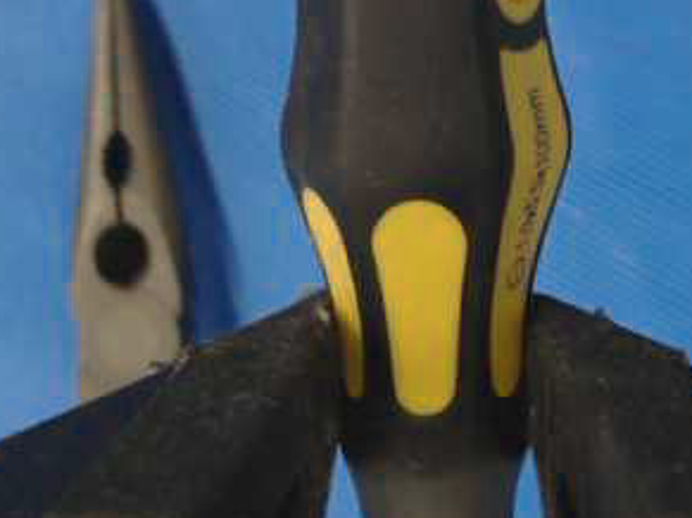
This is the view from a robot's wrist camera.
Prompt: Depth of point x=29, y=36 minus depth of the screwdriver seen at x=419, y=196? A rough figure will do.
Response: About 12 cm.

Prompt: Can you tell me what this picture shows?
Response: It shows a close-up of a black and yellow tool handle between two dark gripper fingers, with the tapered metal jaws of what look like pliers to the left, against a blue background.

Prompt: how far away is point x=602, y=48 from the camera in this shot
A rough figure will do.
Response: Approximately 23 cm.

Prompt: Camera-to-point x=241, y=374 range? A rough figure will do.
Response: Point x=241, y=374 sits about 12 cm away.

Prompt: Which has the larger depth value, point x=386, y=417 or point x=243, y=134?
Response: It's point x=243, y=134.

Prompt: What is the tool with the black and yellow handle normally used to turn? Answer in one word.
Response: Screws

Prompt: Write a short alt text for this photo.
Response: A black and yellow screwdriver handle between dark gripper fingers, with a metal plier nose on a blue surface.

